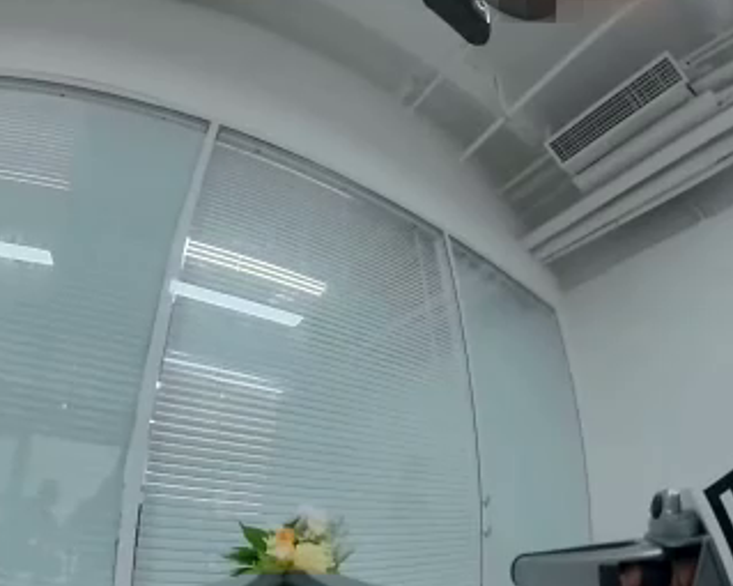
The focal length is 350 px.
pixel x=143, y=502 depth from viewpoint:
19.4 inches
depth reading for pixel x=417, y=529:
33.7 inches
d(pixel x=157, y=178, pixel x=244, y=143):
13.5 inches
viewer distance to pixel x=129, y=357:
23.5 inches
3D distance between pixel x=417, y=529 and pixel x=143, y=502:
29.8 inches
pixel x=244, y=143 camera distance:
42.4 inches
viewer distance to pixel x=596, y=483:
67.9 inches
